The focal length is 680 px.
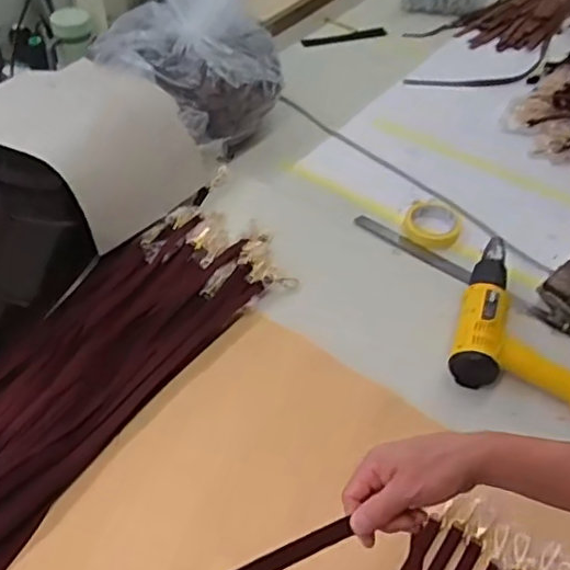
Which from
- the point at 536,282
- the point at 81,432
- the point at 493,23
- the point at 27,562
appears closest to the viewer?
the point at 27,562

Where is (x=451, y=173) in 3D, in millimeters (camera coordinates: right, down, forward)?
(322, -217, 1337)

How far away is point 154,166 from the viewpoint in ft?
3.96

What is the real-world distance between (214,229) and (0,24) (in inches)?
35.54

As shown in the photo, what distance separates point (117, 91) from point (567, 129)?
0.87 m

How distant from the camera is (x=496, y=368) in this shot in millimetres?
933

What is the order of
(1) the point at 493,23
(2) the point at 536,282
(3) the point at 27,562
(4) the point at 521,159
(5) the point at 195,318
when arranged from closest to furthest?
(3) the point at 27,562, (5) the point at 195,318, (2) the point at 536,282, (4) the point at 521,159, (1) the point at 493,23

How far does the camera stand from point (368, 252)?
1.17 metres

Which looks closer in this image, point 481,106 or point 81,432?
point 81,432

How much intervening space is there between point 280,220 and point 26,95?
1.603ft

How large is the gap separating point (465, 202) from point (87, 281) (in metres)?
0.72

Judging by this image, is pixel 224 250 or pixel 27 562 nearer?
pixel 27 562

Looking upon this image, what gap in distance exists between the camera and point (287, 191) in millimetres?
1294

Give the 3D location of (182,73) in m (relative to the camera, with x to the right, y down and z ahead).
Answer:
(-0.192, -0.395, 1.253)

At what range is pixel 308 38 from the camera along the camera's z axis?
5.747 ft

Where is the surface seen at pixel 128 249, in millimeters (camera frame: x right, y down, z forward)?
(-259, -59, 1108)

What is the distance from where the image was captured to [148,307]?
99.1 centimetres

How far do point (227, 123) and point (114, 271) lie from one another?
396 mm

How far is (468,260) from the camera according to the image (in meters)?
1.16

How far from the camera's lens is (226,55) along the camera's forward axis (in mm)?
1321

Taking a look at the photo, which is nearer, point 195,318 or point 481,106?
point 195,318

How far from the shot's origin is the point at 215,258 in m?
1.09

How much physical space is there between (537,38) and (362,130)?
25.07 inches
